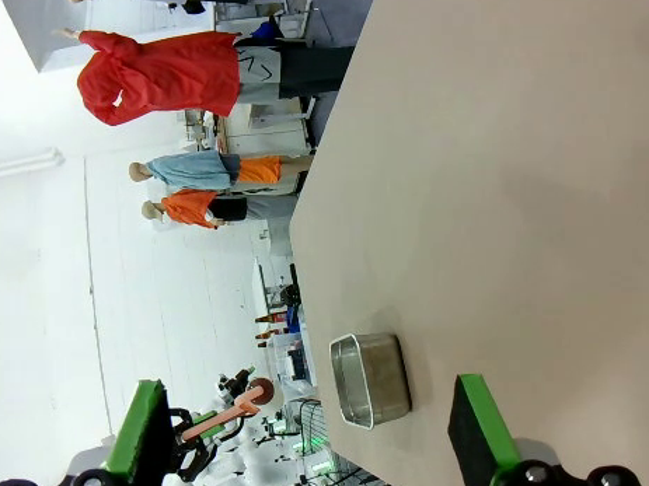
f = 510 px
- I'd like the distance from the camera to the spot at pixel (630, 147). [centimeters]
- 23.4 centimeters
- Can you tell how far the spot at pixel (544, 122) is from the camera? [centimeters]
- 30.3 centimeters
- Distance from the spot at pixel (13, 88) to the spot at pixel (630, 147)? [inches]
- 196.6 inches
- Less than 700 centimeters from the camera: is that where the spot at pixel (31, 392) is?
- Yep
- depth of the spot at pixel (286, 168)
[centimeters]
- 503.6 centimeters
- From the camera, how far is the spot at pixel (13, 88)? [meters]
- 3.953 meters
